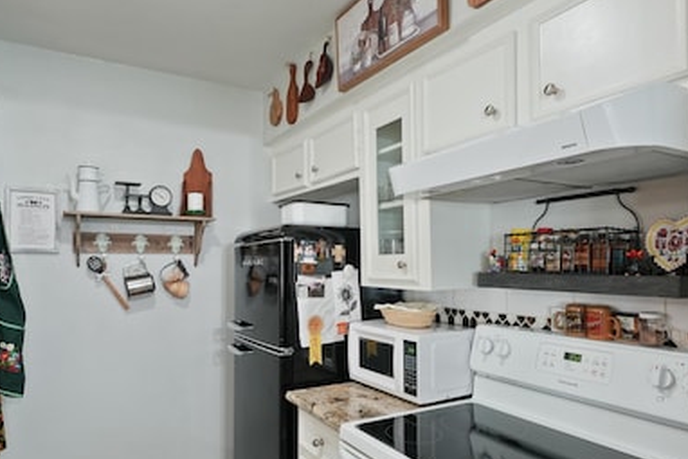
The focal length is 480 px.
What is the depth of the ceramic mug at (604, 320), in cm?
146.2
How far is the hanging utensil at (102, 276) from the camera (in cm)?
254.3
